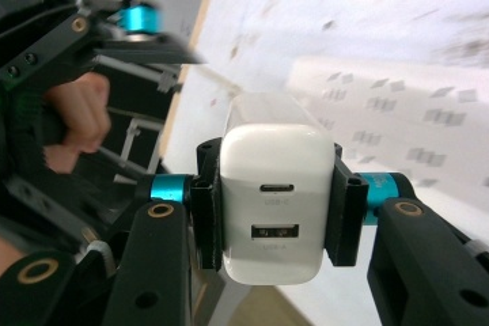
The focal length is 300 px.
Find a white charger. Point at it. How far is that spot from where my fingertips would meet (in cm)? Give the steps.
Where the fingertips would meet: at (260, 180), depth ~ 11.2 cm
White charger: at (279, 150), depth ~ 8.1 cm
Ahead = object depth - fingertip depth = 8.1 - 11.2 = -3.1 cm
Right of the fingertips ~ 0.3 cm
Down from the fingertips ~ -1.0 cm
Straight-line distance = sqrt(ahead**2 + right**2 + down**2) = sqrt((-3.1)**2 + 0.3**2 + (-1.0)**2) = 3.3 cm
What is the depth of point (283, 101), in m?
0.104
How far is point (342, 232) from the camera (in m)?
0.084
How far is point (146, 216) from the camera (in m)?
0.071
